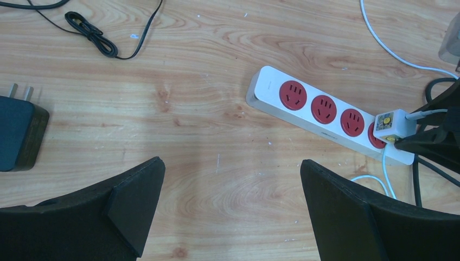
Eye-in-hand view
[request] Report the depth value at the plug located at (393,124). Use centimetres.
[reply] ~27.8 cm
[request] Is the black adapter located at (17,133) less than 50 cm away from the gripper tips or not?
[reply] yes
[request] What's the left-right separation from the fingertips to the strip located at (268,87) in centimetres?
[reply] right: 3.8 cm
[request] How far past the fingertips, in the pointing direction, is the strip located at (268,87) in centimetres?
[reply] ~13.5 cm
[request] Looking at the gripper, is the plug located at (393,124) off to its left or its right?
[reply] right
